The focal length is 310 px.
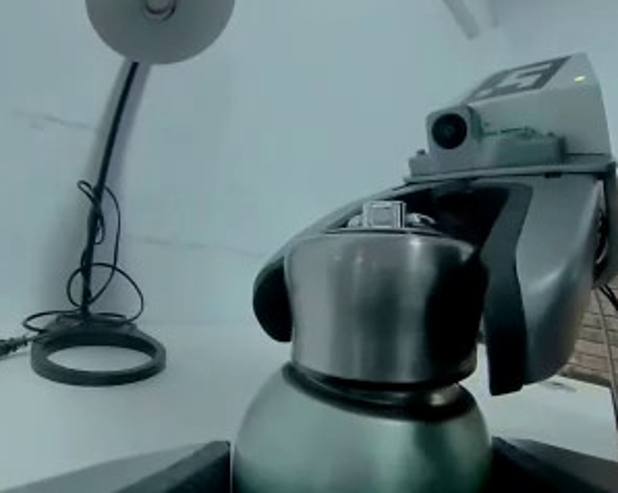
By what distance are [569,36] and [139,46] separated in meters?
1.865

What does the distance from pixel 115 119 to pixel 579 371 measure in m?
1.654

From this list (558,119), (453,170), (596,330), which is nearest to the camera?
(558,119)

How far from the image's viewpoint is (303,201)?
715 millimetres

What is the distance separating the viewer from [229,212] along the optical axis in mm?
600

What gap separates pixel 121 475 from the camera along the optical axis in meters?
0.065

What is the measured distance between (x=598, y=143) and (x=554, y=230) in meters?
0.081

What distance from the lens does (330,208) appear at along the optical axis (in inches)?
30.27

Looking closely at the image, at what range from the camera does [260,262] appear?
0.644 metres

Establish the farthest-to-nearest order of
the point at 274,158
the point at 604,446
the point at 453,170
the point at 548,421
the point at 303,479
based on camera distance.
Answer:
1. the point at 274,158
2. the point at 548,421
3. the point at 604,446
4. the point at 453,170
5. the point at 303,479

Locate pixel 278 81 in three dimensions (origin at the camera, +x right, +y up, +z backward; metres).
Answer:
(-0.071, 0.359, -0.661)

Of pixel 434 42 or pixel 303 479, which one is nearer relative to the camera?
pixel 303 479

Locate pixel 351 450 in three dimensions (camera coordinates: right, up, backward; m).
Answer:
(0.009, -0.050, -0.066)

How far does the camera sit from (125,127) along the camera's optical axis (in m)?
0.476

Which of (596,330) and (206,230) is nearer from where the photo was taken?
(206,230)

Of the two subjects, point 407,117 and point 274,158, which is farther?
point 407,117

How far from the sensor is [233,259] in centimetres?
60.6

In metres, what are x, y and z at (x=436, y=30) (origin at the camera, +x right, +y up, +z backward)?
(0.486, 0.912, -1.111)

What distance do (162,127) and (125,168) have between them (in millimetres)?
95

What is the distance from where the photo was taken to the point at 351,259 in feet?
0.246

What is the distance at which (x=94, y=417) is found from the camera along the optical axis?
0.198 m

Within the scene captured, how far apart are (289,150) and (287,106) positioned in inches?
3.85

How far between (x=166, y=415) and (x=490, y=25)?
2.087 m
